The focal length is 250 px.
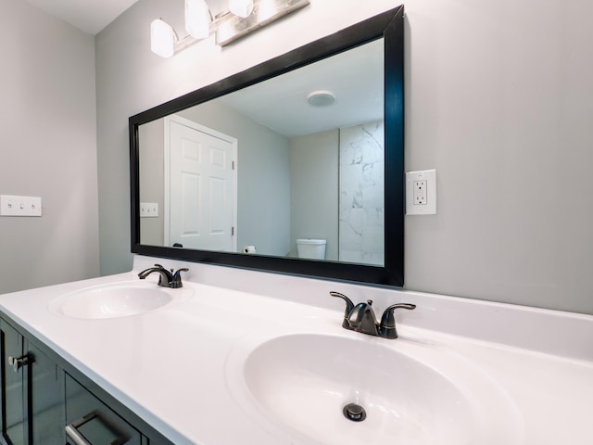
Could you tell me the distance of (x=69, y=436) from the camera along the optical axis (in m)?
0.55

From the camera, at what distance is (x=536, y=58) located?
1.84 ft

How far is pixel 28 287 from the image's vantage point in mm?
1411

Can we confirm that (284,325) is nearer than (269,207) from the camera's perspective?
Yes

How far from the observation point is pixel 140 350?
56 cm

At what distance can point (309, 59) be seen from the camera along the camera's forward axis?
84 centimetres

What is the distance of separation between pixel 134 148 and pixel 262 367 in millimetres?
1391

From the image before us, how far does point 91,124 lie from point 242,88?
4.30 feet

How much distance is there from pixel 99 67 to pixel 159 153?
0.91 m

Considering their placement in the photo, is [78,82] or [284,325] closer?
[284,325]

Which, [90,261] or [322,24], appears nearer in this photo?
[322,24]

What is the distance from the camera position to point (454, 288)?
643mm

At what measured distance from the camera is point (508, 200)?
590 mm

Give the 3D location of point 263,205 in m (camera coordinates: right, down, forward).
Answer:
(-0.13, -0.07, 1.03)

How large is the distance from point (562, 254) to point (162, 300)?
4.09 feet

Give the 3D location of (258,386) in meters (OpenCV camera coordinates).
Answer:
(-0.08, 0.35, 0.53)

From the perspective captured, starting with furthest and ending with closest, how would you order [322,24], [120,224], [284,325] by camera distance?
[120,224] → [322,24] → [284,325]

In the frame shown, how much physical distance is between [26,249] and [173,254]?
3.03 feet

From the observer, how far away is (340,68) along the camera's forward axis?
2.68 ft

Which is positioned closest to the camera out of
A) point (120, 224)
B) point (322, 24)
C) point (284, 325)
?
point (284, 325)

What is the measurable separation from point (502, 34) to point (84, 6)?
2.04 m

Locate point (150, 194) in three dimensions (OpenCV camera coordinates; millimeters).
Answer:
(-796, -154, 1371)

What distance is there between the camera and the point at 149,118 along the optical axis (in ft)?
4.41
